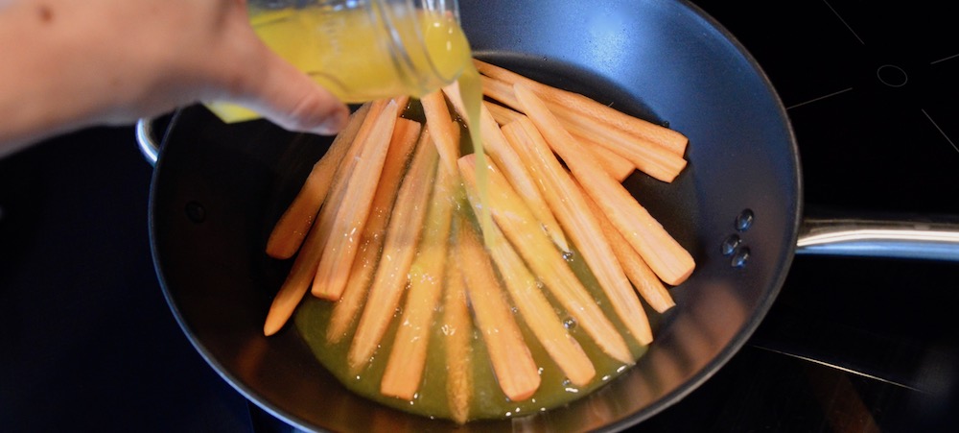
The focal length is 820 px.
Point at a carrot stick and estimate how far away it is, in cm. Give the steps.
Position in the image: (395, 253)
Endpoints: (357, 371), (428, 125)
Span in pixels = √((428 − 357)² + (371 − 125)²) = 256 px
Actual span ≈ 11.5 cm
Depth = focal length × actual span ÷ span in pixels = 820 × 11.5 ÷ 256 = 36.8 cm
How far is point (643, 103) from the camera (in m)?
0.430
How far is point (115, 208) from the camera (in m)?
0.416
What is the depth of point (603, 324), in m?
0.353
